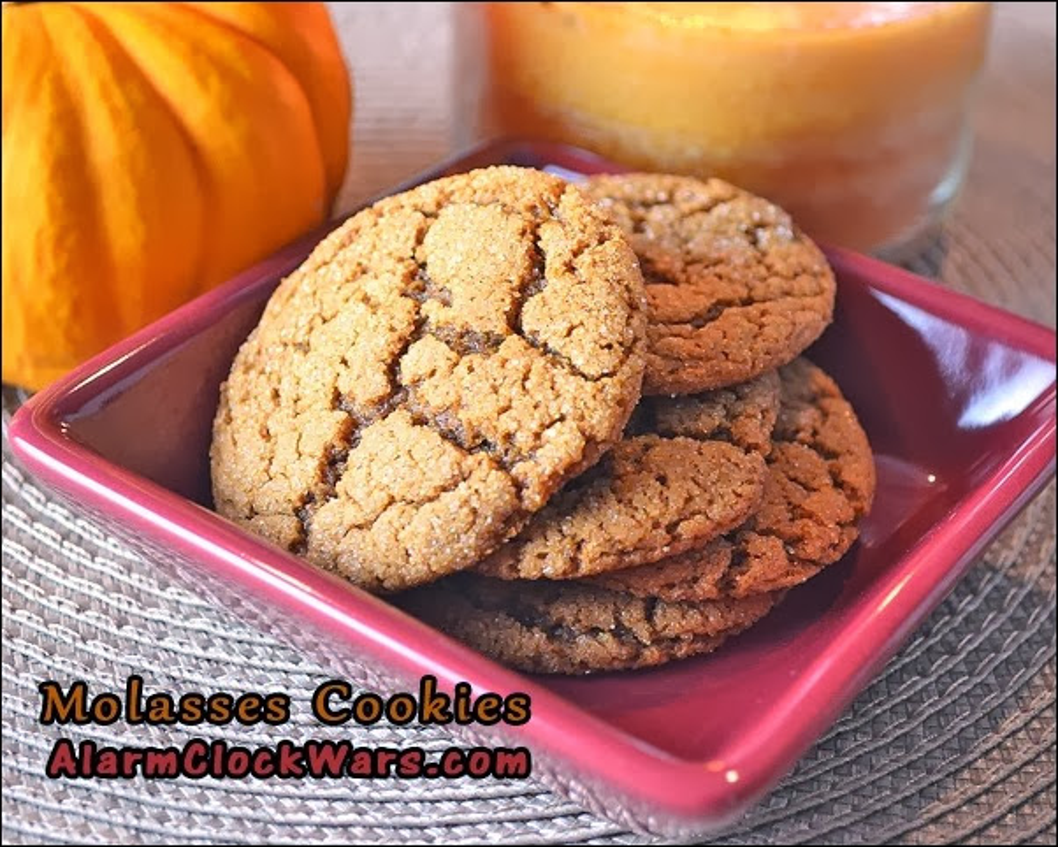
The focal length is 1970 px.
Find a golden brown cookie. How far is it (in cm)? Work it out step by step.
Position in the image: (433, 378)
Edge pixels: (253, 529), (608, 224)
Apparent size = √((608 - 253)² + (529 - 224)²) = 468 px
Physical size ≈ 7.4 cm
Depth = focal length · physical size / apparent size = 1970 · 7.4 / 468 = 31.1 cm
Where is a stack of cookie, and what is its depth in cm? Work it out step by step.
Position in the image: (554, 415)
Edge pixels: (222, 394), (860, 431)
Apparent size = √((860 - 222)² + (431 - 394)²) = 639 px
Physical size ≈ 10.1 cm
Depth = focal length · physical size / apparent size = 1970 · 10.1 / 639 = 31.1 cm
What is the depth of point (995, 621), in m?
0.35
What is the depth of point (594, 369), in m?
0.30
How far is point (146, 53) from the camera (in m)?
0.36
